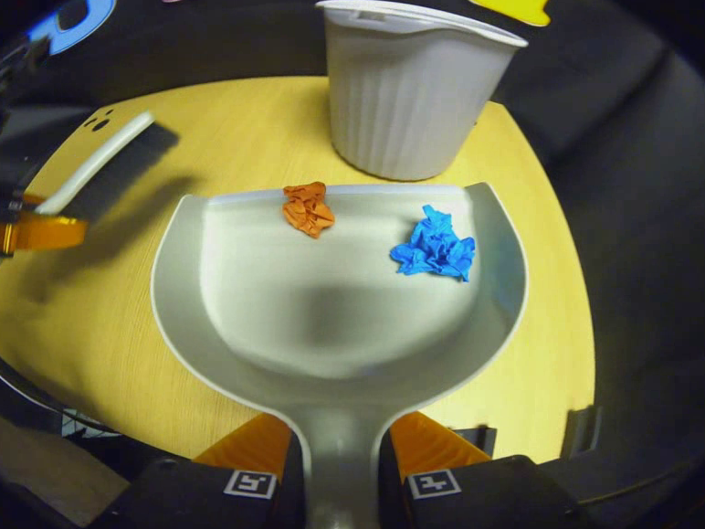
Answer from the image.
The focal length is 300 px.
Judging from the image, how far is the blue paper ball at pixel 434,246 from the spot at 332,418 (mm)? roughly 123 mm
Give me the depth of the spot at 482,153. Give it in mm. Its depth is about 367 mm.
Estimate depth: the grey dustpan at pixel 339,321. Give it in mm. I'd estimate 163 mm.
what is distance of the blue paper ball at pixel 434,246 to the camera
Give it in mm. It's 173 mm away.
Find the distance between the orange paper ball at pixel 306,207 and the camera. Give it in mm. Approximately 180 mm.
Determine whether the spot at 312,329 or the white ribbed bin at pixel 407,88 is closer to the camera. The spot at 312,329 is closest.
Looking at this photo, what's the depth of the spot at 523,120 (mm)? Approximately 464 mm.
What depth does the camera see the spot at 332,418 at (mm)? 110 mm, roughly.
